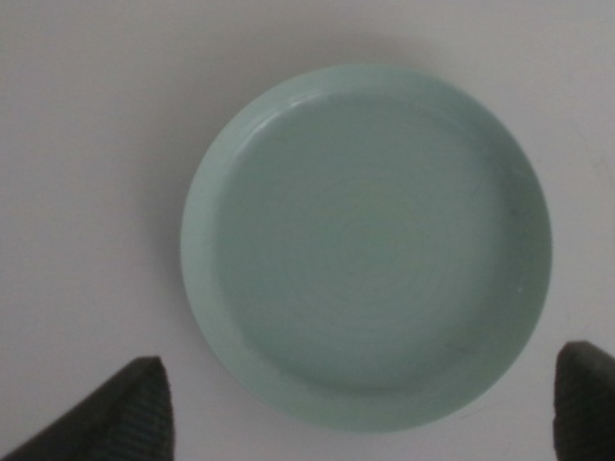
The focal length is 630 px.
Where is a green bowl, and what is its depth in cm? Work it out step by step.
Pixel: (368, 245)
Opposite edges: (181, 248), (550, 248)
Apparent size = 550 - 181 = 369 px
Actual size ≈ 18.8 cm
Depth = focal length * actual size / apparent size = 630 * 18.8 / 369 = 32.1 cm
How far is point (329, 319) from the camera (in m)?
0.333
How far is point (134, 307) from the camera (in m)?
0.332
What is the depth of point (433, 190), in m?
0.337
